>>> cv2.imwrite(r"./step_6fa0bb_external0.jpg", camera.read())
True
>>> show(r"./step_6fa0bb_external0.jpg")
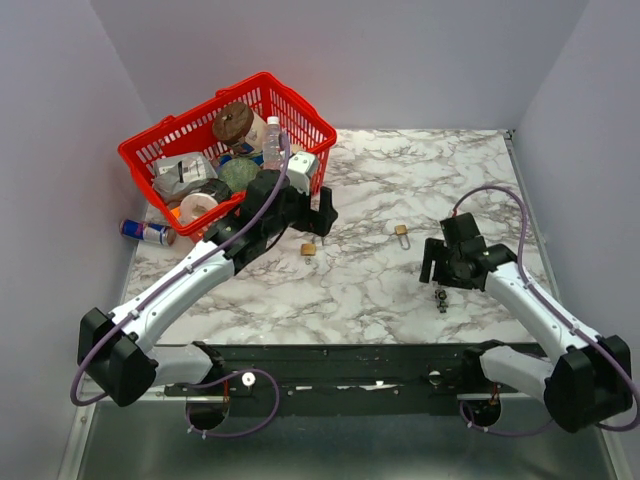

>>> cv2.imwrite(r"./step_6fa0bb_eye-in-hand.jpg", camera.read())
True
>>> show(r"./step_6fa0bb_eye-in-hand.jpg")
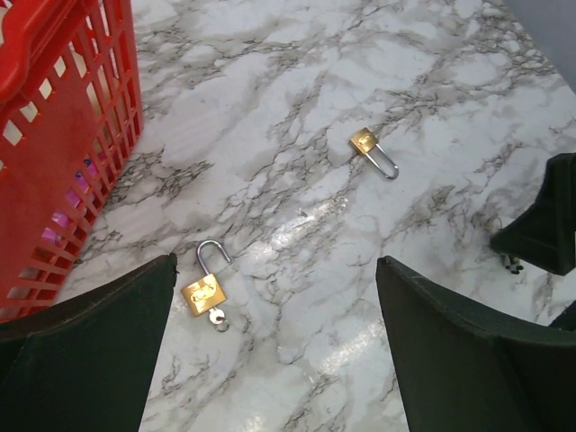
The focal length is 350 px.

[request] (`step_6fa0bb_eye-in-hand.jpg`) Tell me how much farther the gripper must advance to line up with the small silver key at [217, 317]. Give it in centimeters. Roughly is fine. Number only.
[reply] 7
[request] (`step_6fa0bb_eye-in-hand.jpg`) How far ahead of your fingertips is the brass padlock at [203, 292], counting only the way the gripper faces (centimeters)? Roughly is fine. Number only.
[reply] 9
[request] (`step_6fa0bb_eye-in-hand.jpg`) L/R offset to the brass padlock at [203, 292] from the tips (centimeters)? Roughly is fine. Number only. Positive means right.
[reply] -8
